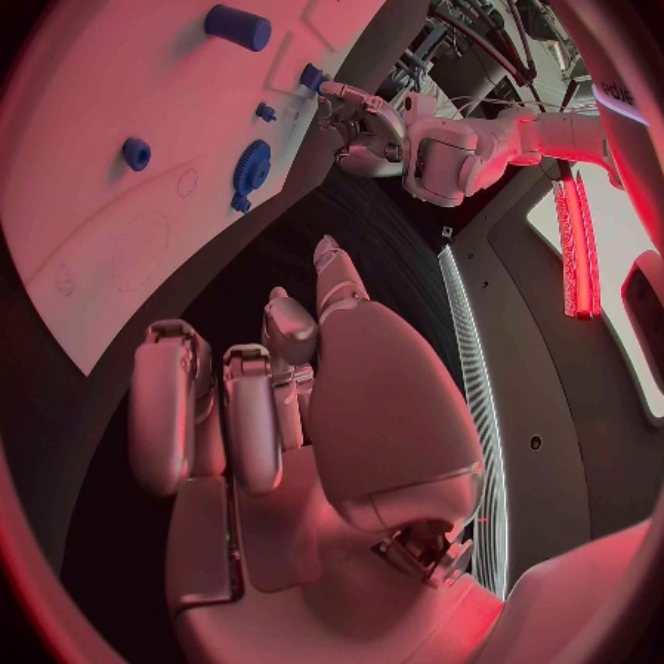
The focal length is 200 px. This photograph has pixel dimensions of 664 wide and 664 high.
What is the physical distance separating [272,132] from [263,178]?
51mm

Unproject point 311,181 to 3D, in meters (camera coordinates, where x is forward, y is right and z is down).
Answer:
(0.578, -0.069, -0.395)

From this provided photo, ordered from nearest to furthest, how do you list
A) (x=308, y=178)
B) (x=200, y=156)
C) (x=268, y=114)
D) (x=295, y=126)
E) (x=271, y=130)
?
(x=200, y=156) → (x=268, y=114) → (x=271, y=130) → (x=295, y=126) → (x=308, y=178)

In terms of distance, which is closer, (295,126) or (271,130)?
(271,130)

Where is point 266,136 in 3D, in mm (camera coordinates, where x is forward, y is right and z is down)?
(196, -83, -196)

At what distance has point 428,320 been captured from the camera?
1.557 meters

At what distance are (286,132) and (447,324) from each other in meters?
2.137

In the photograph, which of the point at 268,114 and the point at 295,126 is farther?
the point at 295,126

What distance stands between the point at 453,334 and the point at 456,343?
0.283 ft

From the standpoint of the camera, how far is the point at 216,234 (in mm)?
229

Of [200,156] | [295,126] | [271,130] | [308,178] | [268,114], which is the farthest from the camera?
[308,178]

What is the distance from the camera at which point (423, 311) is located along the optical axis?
1548mm

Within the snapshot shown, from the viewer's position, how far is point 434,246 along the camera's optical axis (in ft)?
9.011

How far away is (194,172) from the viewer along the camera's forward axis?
0.422 feet

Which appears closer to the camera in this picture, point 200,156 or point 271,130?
point 200,156

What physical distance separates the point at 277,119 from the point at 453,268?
3.066 m

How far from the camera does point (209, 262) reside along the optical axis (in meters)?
0.269

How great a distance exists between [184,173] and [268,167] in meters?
0.126

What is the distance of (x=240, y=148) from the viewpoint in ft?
0.547

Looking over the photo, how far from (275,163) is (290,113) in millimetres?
77

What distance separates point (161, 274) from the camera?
16.1 centimetres

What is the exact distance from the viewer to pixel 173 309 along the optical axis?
228mm

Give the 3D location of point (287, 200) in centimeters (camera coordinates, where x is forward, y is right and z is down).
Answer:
(48.2, -12.0, -28.2)
